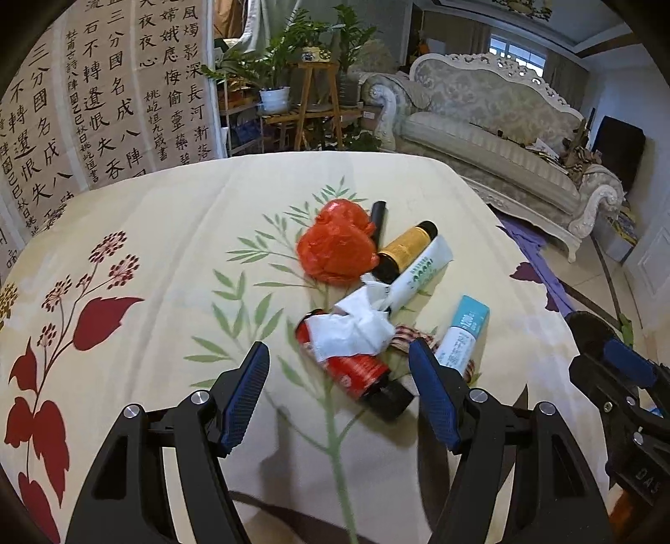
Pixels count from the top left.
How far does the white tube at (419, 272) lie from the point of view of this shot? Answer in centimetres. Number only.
17.3
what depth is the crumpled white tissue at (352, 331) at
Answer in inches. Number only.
4.7
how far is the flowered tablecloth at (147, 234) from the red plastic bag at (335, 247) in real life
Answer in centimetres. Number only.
20.8
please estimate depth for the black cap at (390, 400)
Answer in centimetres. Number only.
11.2
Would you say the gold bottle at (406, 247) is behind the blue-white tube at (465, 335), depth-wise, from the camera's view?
yep
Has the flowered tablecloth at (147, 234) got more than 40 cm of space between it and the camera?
nope
